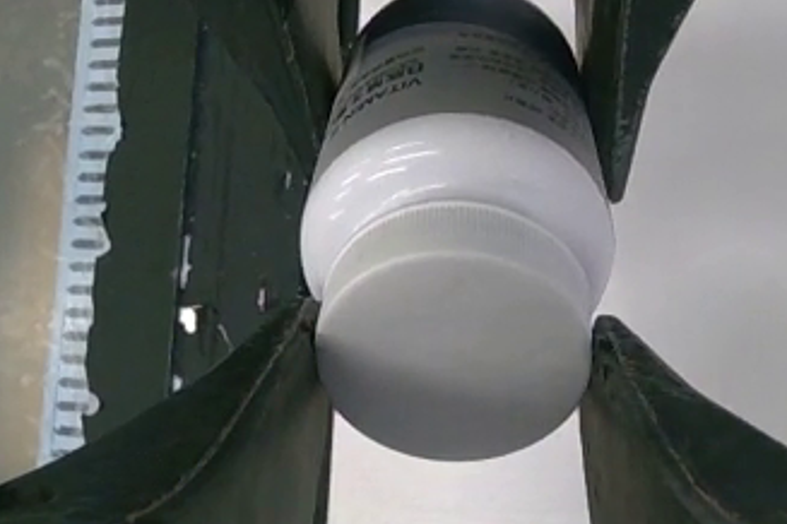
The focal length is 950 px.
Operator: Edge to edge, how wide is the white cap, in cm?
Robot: 3.7 cm
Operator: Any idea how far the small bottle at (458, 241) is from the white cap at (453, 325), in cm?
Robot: 1.2 cm
